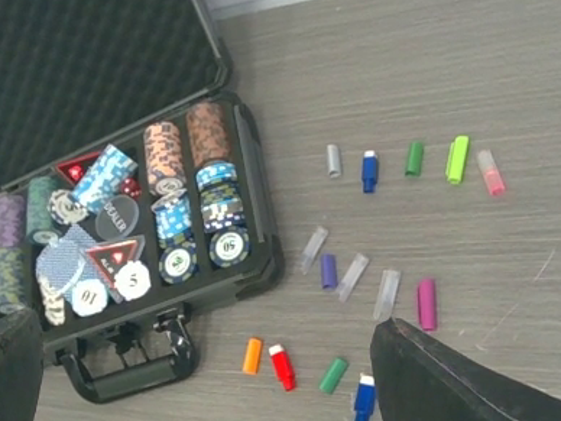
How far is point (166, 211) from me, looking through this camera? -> About 60.1cm
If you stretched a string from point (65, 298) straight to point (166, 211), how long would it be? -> About 14.2cm
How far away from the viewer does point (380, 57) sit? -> About 64.9cm
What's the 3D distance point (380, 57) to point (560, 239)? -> About 25.4cm
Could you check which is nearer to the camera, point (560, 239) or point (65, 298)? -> Point (560, 239)
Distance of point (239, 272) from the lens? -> About 54.5cm
